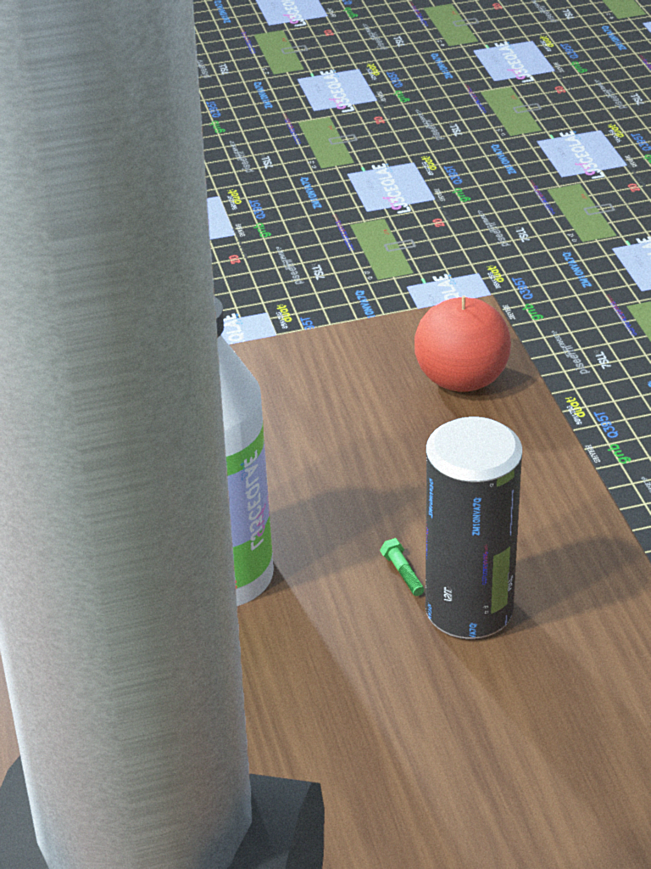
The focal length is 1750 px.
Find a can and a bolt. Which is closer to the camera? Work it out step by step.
Can: at (471, 526), depth ≈ 97.3 cm
Bolt: at (402, 565), depth ≈ 107.3 cm
Depths: 97.3 < 107.3
Closer: can
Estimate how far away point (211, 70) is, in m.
3.05
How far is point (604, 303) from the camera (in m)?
2.50
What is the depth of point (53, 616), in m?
0.54
